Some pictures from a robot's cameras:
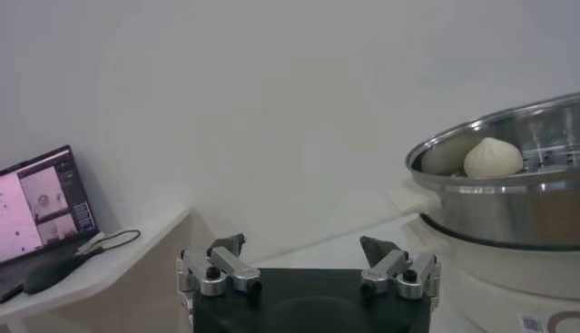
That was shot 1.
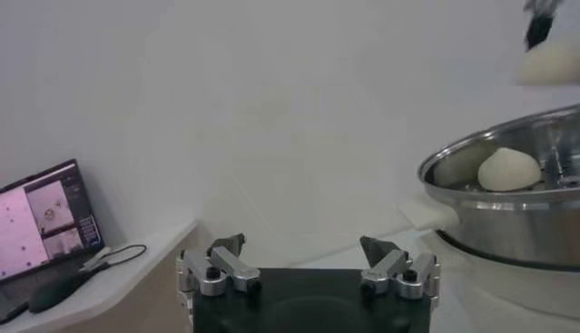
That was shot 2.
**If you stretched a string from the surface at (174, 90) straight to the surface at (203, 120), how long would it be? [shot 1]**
0.100 meters

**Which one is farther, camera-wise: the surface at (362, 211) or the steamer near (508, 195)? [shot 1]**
The surface at (362, 211) lies farther out.

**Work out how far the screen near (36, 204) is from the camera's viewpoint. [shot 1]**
Roughly 0.777 meters from the viewpoint.

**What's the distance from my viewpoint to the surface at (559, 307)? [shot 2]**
Estimated at 0.272 meters.

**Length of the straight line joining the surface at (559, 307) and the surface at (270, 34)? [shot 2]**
Straight line: 0.657 meters.

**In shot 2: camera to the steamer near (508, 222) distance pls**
The depth is 0.269 meters.

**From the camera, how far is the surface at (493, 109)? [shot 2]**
Estimated at 0.643 meters.

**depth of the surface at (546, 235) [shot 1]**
It's 0.259 meters away.

